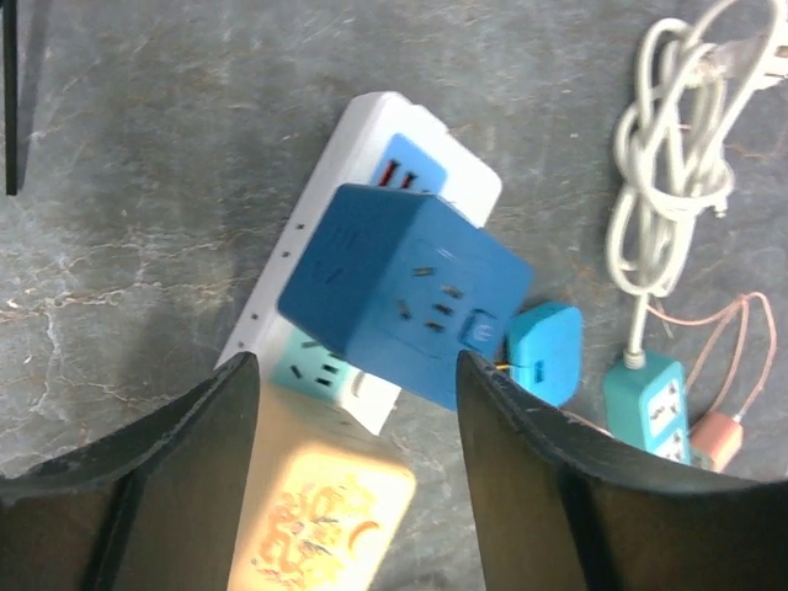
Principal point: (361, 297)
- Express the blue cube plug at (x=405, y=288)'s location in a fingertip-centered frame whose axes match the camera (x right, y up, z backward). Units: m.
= (0.016, 0.021, -0.016)
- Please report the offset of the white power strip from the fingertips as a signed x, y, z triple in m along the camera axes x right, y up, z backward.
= (0.010, 0.091, -0.063)
